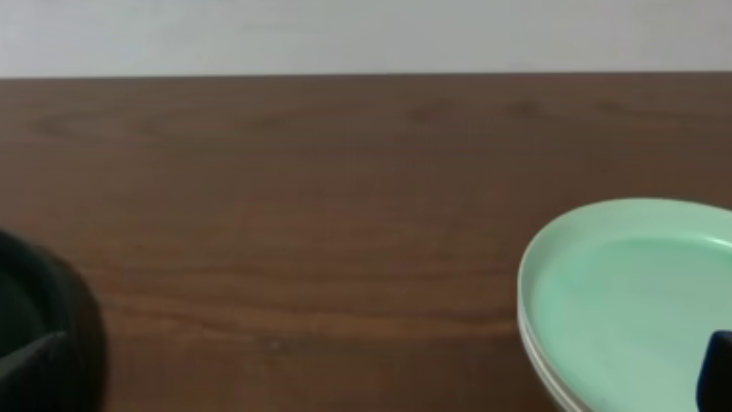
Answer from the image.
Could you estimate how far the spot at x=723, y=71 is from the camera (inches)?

Approx. 23.1 inches

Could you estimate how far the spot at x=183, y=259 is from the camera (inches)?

Approx. 15.4 inches

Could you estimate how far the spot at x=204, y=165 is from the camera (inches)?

Approx. 19.0 inches

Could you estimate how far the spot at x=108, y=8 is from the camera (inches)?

Approx. 23.5 inches

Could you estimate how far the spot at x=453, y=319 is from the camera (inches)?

Approx. 13.4 inches

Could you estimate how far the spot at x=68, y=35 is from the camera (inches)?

Approx. 24.2 inches

